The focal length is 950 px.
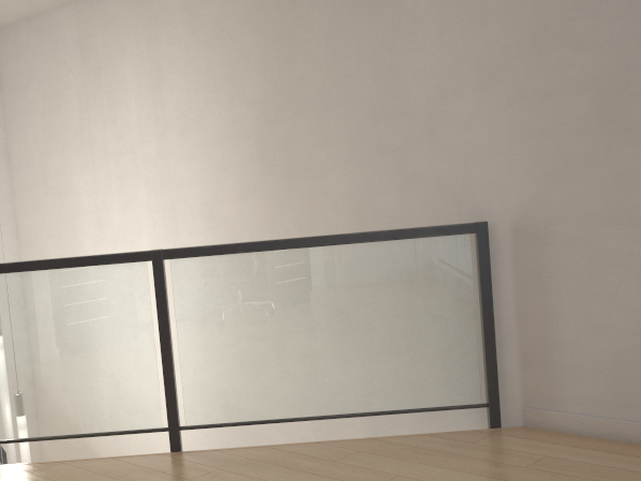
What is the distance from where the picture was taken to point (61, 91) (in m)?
7.09

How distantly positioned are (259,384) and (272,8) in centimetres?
222

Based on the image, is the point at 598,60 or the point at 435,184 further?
the point at 435,184

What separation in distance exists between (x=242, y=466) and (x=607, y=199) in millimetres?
2005

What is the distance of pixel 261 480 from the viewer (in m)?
4.10

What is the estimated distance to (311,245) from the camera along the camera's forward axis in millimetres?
4574

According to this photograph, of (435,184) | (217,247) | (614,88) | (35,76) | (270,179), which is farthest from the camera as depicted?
(35,76)

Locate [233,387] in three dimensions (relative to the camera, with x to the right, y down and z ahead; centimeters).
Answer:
(-43, 72, 463)

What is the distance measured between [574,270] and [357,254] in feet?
3.23

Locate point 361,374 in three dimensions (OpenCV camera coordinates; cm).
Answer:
(20, 65, 465)

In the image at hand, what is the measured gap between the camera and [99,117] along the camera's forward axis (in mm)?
6799

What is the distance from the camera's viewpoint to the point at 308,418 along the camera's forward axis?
465cm

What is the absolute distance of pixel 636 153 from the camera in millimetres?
4169

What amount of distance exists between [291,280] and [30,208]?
12.3ft

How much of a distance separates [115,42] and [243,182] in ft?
5.20

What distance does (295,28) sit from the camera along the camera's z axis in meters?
5.41

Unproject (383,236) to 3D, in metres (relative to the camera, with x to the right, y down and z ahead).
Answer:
(0.30, -0.02, 4.58)

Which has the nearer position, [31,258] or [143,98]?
[143,98]

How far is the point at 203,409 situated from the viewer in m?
4.63

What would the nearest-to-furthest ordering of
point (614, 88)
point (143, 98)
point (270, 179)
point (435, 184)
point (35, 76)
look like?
point (614, 88)
point (435, 184)
point (270, 179)
point (143, 98)
point (35, 76)

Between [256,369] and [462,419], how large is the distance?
1113 millimetres

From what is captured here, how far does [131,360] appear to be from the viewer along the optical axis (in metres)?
4.60

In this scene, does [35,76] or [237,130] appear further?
[35,76]
